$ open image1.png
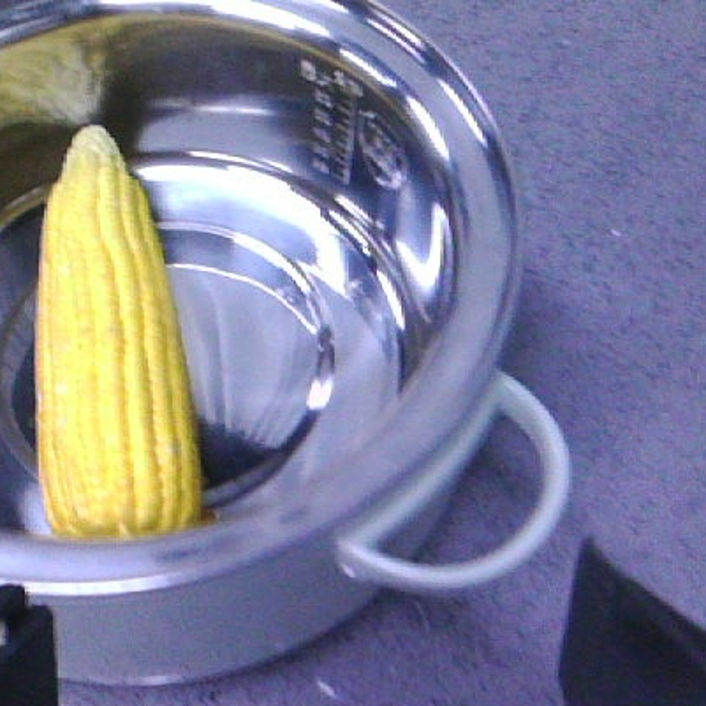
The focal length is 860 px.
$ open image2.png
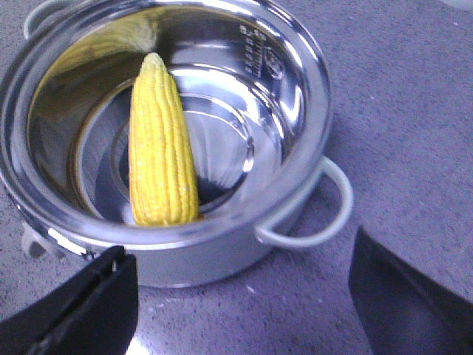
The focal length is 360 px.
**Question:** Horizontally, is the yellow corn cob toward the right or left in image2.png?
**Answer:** left

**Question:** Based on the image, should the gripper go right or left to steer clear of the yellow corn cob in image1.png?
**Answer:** right

